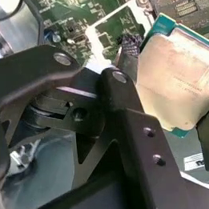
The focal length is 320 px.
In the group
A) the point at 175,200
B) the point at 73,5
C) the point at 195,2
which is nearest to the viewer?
the point at 175,200

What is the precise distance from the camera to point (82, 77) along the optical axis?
0.364 feet

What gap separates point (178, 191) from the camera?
0.231ft

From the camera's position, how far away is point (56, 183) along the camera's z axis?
337 millimetres

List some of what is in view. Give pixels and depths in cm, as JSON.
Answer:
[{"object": "cpu", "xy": [185, 74], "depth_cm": 13.8}]

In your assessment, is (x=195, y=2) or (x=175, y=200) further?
(x=195, y=2)

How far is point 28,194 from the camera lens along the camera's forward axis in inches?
13.63

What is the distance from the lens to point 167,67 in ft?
0.452

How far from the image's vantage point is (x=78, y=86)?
0.348 ft

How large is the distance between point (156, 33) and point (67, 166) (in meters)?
0.248

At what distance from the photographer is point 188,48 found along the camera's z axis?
0.432ft

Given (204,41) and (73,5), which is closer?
(204,41)

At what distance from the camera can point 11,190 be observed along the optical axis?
0.352 m

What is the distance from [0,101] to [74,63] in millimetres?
34

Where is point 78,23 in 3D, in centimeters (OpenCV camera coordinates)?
(-2.5, -8.2, 32.6)

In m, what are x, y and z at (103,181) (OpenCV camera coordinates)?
(0.000, 0.018, 0.074)

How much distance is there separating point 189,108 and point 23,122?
79 millimetres

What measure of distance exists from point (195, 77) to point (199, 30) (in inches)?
7.43
